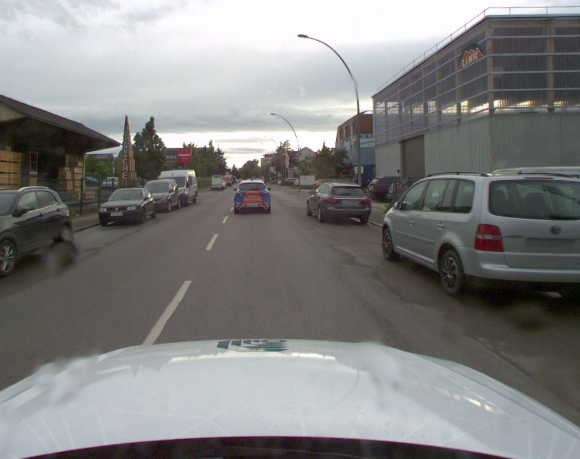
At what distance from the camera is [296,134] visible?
54129 mm

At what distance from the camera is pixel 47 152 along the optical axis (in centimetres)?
3869

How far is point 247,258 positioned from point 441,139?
33.6m

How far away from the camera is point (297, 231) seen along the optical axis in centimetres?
1269

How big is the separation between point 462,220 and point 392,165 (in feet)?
151

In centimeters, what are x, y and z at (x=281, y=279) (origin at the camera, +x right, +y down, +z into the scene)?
(-16, 72, 661)

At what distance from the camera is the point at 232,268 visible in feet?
24.4

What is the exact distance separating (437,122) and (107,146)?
30.9 m

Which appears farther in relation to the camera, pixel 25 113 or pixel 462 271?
pixel 25 113

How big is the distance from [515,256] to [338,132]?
75.0 meters

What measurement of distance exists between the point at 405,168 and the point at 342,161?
2130cm

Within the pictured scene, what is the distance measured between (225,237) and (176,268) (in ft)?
12.9

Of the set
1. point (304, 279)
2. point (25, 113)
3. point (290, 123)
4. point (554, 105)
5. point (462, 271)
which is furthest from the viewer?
point (290, 123)

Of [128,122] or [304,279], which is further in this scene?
[128,122]

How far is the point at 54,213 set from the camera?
9.18m

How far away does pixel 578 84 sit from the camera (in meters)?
30.2

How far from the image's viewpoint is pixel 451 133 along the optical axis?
35822 mm

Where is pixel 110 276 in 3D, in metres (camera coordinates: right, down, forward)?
(-3.01, 0.76, 6.91)

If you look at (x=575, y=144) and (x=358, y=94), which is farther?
(x=575, y=144)

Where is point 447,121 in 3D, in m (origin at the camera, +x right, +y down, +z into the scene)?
(12.88, -8.96, 36.06)

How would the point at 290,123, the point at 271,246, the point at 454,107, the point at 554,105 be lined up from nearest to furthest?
the point at 271,246, the point at 554,105, the point at 454,107, the point at 290,123

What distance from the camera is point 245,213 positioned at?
62.4 ft

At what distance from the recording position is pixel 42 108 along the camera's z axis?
3126 centimetres
